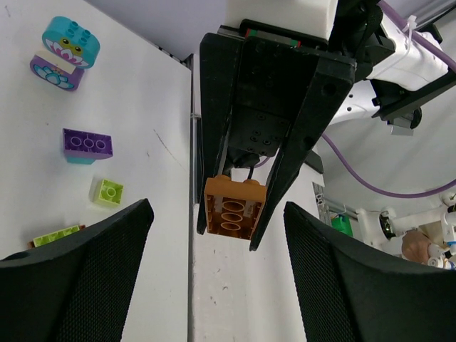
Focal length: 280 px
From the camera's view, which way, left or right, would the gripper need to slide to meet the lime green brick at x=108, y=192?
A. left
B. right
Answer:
A. left
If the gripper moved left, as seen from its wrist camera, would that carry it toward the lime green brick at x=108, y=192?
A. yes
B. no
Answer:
A. yes
